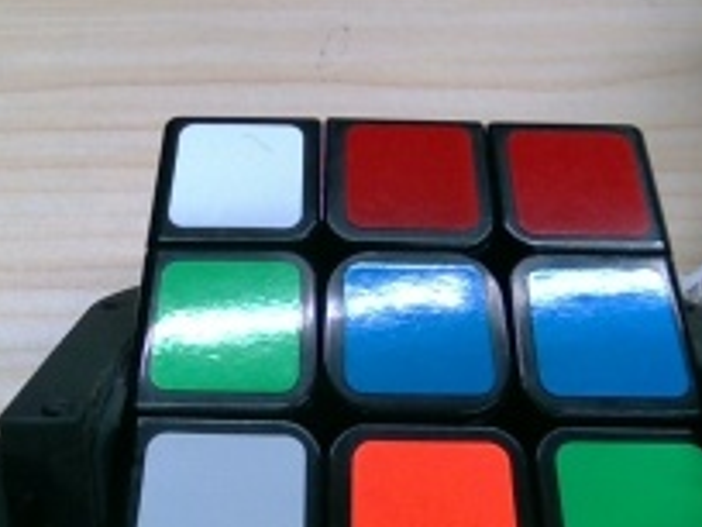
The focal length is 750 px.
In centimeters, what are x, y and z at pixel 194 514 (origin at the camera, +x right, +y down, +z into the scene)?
(-1.3, 2.1, 6.0)

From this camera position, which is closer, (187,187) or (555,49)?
(187,187)

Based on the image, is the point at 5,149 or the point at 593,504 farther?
the point at 5,149

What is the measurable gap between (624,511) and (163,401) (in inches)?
1.61

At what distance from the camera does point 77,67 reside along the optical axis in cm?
17.3

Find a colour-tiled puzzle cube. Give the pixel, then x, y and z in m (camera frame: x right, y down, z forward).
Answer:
(421, 384), at (0.006, 0.011, 0.068)

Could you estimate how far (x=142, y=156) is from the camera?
160 mm

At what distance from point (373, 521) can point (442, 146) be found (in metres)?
0.040

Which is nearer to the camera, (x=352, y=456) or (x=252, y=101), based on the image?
(x=352, y=456)

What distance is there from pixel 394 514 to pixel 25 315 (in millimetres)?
100

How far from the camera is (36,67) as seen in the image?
6.78 inches

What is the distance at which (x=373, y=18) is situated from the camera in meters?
0.189

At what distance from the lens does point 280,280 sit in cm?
7.2

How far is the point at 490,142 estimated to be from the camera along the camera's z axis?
0.082 meters

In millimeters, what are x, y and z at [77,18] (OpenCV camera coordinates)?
(-67, -59, 182)

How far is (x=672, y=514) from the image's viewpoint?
63mm

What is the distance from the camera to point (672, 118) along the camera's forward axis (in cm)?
17.7

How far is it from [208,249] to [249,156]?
1.2 centimetres
